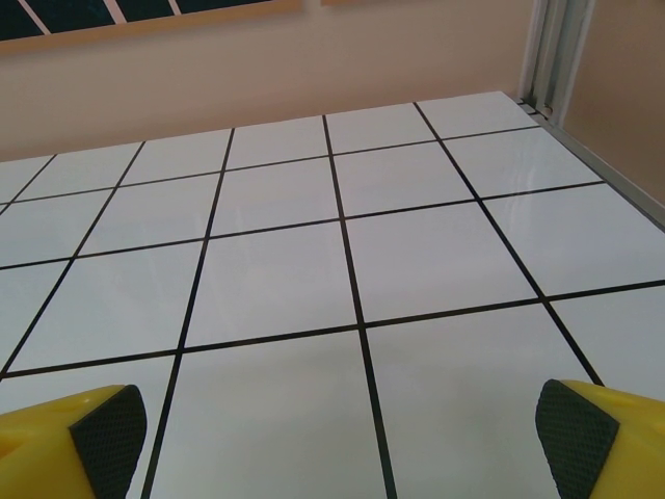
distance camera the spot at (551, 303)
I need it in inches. 8.7 inches
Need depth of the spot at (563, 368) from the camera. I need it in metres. 0.191 metres
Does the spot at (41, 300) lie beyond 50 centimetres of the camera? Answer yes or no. No
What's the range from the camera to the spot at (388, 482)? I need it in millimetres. 162 millimetres
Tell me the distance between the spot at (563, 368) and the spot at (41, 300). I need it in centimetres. 31.1 centimetres
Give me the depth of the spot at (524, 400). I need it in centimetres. 18.1 centimetres
